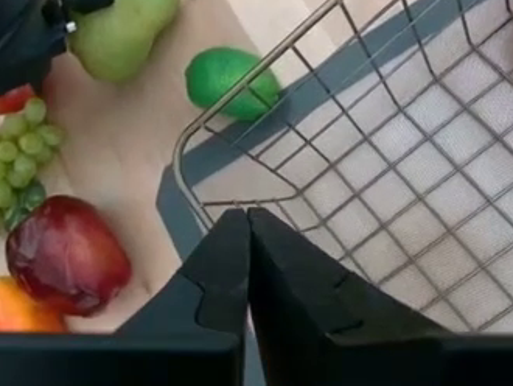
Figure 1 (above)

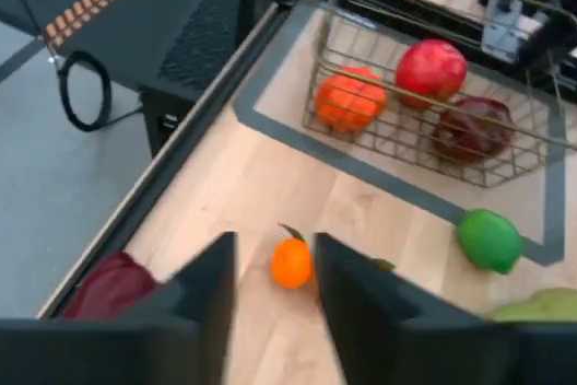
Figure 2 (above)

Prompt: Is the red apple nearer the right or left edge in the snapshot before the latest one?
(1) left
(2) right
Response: (1) left

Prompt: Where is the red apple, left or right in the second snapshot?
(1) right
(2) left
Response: (1) right

